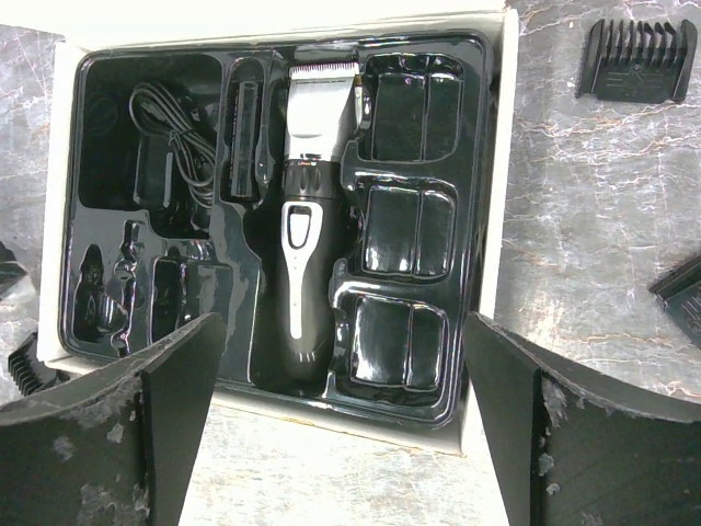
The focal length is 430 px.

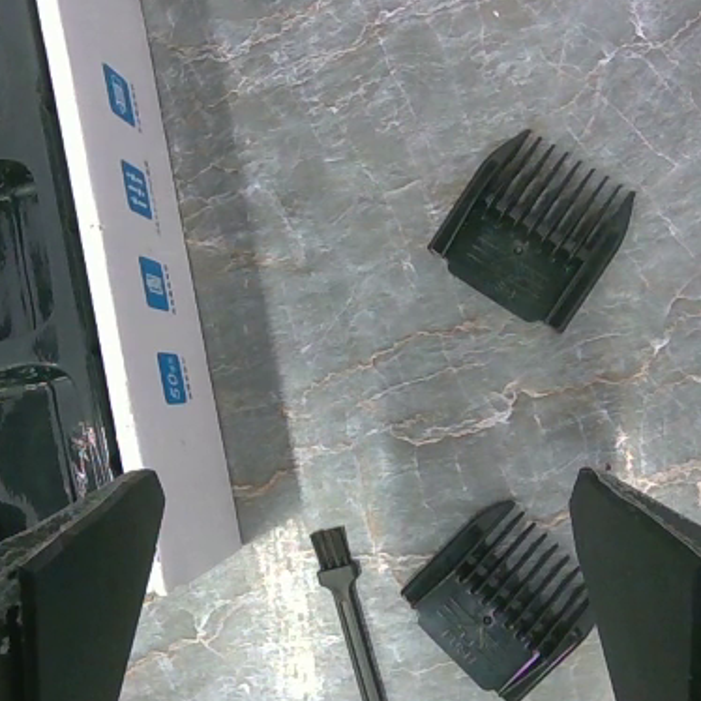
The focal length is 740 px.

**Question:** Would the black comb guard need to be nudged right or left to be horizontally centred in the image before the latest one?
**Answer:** left

